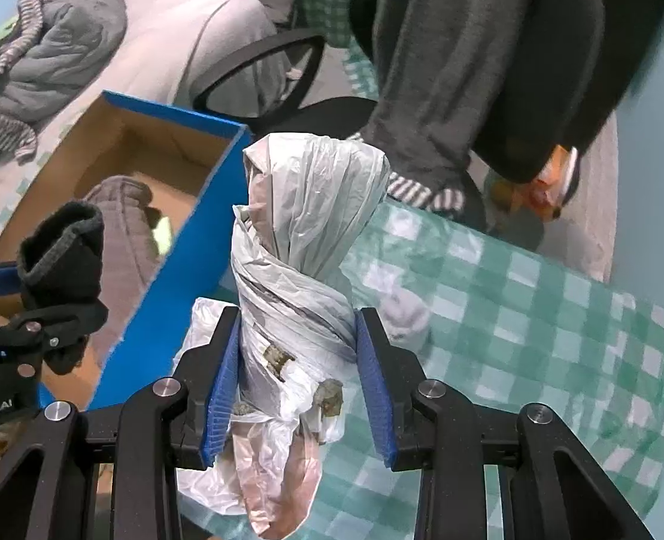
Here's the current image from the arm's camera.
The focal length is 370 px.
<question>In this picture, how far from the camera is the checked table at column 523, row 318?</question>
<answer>13in</answer>
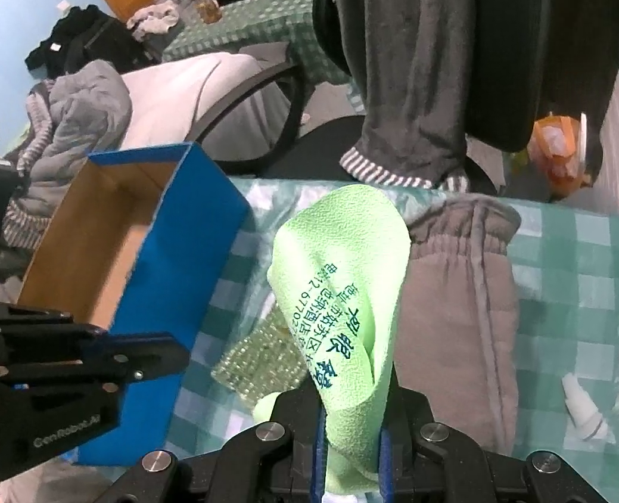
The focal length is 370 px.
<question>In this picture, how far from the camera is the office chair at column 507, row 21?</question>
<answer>14in</answer>
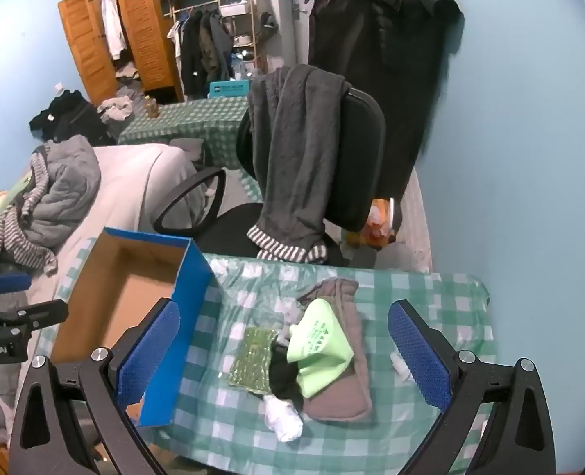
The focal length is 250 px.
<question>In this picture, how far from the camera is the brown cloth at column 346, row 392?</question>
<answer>11in</answer>
